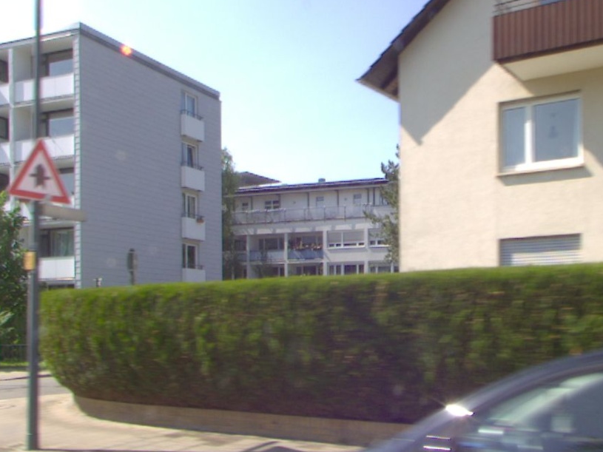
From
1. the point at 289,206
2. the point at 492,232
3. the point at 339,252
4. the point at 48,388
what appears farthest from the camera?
the point at 289,206

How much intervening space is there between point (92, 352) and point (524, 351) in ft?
21.7

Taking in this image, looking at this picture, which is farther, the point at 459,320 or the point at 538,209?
the point at 538,209

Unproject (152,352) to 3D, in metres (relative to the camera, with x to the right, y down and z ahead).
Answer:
(-2.02, 1.67, 10.04)

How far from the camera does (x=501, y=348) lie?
23.1ft

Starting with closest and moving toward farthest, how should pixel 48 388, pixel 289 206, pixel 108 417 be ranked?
1. pixel 108 417
2. pixel 48 388
3. pixel 289 206

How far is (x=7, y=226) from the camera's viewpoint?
2929 cm

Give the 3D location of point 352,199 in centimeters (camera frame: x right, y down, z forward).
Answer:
(486, -231, 6810)

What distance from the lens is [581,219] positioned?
14083 mm

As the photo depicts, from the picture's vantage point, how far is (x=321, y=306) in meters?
8.30

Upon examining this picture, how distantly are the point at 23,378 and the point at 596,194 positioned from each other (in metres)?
16.8

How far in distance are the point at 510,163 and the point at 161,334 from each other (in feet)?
29.7

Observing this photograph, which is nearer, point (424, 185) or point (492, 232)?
point (492, 232)

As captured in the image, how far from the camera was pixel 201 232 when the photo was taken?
41275 mm

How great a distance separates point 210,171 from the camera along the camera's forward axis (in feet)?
141

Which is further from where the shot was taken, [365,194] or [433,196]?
[365,194]

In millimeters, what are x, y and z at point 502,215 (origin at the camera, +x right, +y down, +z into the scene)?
(4242, -224, 15136)

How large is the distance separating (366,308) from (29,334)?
22.1 meters

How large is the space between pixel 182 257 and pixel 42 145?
31040 millimetres

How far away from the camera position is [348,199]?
2689 inches

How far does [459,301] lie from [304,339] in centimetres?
202

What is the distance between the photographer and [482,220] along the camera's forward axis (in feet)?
50.6

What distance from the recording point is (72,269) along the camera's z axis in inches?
1346
